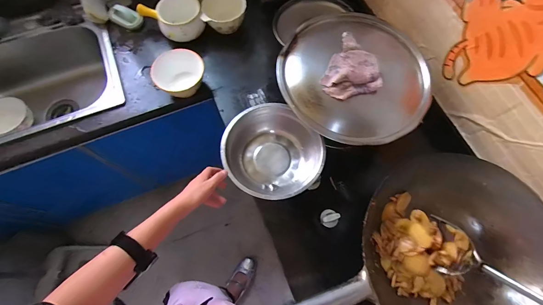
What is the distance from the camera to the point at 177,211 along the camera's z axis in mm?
480

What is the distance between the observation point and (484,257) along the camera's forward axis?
0.560 m

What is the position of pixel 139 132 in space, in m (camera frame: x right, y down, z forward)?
(-0.449, -0.069, 0.928)

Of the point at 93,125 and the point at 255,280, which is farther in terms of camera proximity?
the point at 255,280

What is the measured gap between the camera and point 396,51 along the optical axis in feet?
2.026

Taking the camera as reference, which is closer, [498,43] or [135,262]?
[135,262]

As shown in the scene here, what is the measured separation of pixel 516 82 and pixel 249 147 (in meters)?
0.560

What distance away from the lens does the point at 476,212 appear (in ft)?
1.838

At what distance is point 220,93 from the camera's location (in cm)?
77.7

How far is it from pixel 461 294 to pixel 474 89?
1.410 ft

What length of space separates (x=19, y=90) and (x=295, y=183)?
92.3cm

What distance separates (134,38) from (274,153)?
0.551 metres

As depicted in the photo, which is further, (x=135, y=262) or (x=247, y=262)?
(x=247, y=262)

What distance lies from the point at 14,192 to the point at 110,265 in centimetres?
75.8

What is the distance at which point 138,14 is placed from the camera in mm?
786

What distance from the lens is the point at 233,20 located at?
2.533 feet

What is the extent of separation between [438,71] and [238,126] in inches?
19.66

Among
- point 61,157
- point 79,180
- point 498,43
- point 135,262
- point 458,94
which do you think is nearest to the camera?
point 135,262

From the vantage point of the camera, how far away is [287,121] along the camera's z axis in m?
0.677

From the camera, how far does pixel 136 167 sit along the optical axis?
108.8cm

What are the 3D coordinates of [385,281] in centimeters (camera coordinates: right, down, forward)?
(21.5, 24.4, 51.6)

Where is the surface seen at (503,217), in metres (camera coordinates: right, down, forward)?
(0.454, 0.127, 0.535)

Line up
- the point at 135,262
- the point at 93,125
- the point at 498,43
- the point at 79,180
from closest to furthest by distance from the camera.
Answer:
the point at 135,262
the point at 498,43
the point at 93,125
the point at 79,180
